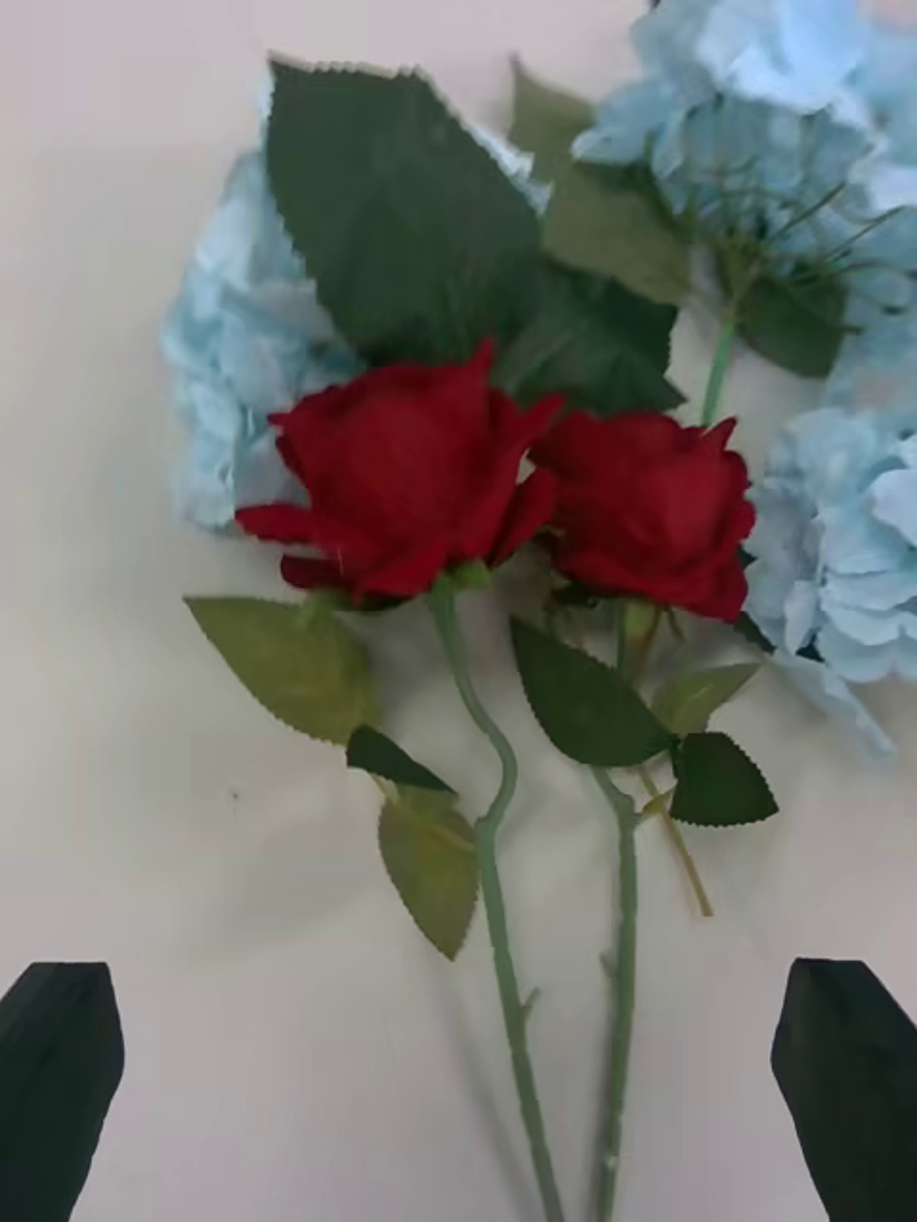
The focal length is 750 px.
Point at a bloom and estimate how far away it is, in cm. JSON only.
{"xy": [629, 503], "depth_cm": 22.8}
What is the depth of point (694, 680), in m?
0.29
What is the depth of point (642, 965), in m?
0.28
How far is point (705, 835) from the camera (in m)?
0.29
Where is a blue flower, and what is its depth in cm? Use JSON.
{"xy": [831, 545], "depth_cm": 25.5}
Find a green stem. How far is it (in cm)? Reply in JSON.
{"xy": [495, 919], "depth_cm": 26.1}
